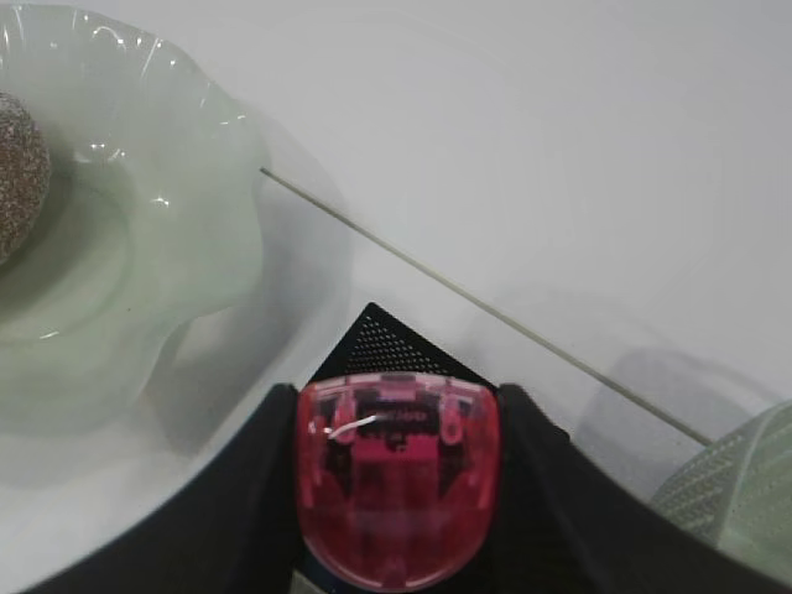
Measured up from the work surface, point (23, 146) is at 5 centimetres.
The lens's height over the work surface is 27 centimetres.
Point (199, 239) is 2 centimetres above the work surface.
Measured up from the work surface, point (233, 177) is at 5 centimetres.
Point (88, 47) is 5 centimetres above the work surface.
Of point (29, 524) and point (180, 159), point (29, 524) is lower.
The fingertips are 16 centimetres off the work surface.
